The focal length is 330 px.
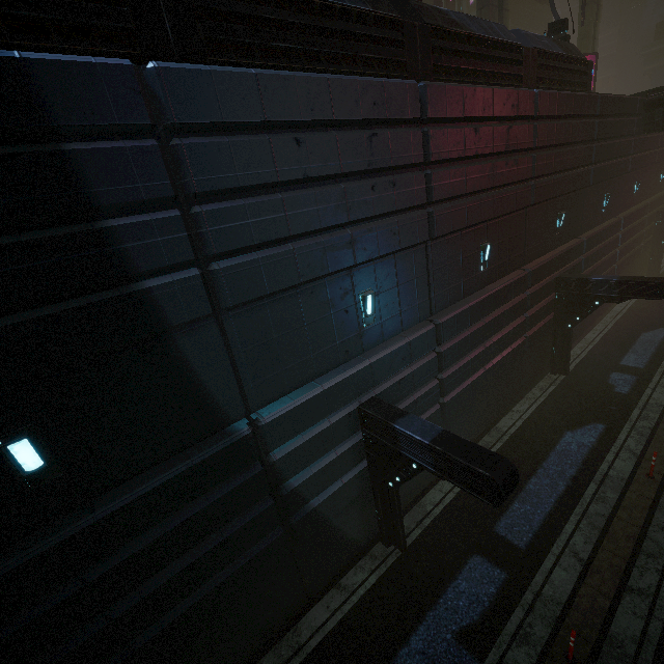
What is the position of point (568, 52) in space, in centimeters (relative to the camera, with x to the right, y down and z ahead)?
(933, -1105, 1312)

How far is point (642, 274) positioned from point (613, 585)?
27510 mm

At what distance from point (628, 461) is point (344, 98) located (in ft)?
45.8

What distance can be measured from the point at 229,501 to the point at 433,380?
672 centimetres

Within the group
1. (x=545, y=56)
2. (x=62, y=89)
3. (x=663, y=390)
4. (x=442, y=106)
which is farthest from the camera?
(x=663, y=390)

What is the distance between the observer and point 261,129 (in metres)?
5.74

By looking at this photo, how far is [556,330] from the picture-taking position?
15461 mm

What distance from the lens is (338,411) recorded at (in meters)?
8.13

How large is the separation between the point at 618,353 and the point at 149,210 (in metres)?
21.4

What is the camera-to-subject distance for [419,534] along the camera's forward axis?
10070 millimetres

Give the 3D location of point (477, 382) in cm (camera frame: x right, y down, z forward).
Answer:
(528, 182, 1202)

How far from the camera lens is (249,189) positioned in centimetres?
571

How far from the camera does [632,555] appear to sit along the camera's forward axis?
8586mm

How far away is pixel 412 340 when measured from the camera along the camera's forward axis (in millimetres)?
9195

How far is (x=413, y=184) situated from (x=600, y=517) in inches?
424

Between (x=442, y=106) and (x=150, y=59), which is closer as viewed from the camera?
(x=150, y=59)

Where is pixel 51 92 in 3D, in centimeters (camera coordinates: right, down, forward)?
(-336, -287, 398)

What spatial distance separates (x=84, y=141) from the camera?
440cm

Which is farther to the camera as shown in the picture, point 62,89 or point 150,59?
point 150,59

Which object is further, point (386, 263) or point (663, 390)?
point (663, 390)

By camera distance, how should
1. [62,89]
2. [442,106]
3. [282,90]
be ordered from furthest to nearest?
[442,106] > [282,90] > [62,89]

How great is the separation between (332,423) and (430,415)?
13.2ft

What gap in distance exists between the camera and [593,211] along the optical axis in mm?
16781
